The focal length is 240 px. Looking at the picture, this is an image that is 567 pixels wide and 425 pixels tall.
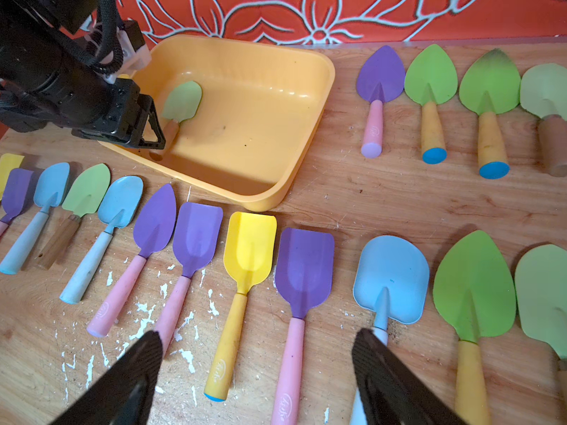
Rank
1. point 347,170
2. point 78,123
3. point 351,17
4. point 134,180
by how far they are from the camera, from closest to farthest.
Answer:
point 78,123 < point 347,170 < point 134,180 < point 351,17

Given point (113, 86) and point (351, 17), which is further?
point (351, 17)

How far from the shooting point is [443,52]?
1.311 ft

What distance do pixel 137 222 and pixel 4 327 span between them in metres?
0.254

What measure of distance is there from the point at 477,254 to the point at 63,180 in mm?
652

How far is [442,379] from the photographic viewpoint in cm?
26.2

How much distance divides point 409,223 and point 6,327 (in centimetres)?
61.0

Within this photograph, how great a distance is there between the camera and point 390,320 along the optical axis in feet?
0.938

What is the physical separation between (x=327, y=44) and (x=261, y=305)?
0.485 metres

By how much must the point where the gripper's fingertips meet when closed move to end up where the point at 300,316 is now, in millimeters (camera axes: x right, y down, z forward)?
(28, 65, 192)

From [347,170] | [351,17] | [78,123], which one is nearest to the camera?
[78,123]

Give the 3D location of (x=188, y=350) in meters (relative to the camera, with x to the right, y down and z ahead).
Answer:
(-0.122, 0.162, 0.293)

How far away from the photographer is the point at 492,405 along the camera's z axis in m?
0.251

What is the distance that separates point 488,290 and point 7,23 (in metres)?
0.511

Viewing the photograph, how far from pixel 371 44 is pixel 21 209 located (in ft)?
2.389

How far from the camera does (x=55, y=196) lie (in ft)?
1.315

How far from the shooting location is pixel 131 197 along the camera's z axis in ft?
1.256

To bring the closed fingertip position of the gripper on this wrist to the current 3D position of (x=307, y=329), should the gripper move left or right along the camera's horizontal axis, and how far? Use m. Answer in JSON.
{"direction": "right", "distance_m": 0.037}

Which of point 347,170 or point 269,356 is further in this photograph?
point 347,170

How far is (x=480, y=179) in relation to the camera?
1.100 feet

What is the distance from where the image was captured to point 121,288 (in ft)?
1.003

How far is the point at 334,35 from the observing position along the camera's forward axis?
479 mm

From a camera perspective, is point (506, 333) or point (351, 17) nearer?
point (506, 333)

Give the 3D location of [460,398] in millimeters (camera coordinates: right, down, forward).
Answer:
(159, 158, 240)

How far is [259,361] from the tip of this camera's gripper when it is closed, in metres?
0.219

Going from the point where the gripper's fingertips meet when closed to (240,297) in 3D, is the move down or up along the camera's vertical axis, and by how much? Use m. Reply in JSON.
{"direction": "down", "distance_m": 0.050}

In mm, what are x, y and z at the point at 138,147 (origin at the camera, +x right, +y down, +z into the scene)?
(-201, -84, 307)
